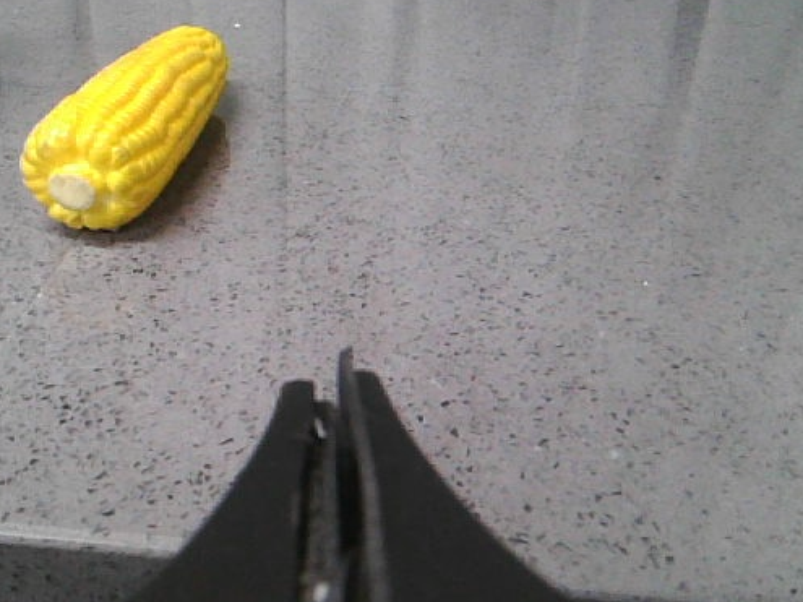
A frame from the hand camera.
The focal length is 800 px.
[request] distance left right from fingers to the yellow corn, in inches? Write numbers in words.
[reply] left three inches
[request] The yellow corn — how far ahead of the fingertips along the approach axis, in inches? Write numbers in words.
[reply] seven inches
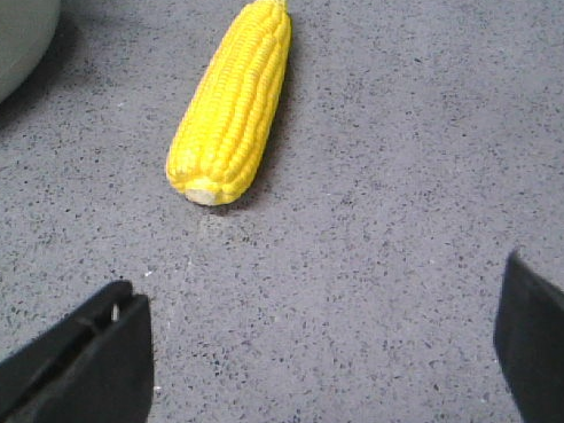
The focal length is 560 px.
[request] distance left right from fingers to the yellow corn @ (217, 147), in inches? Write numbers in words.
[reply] left two inches
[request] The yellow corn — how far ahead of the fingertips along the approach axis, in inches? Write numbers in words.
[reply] eight inches
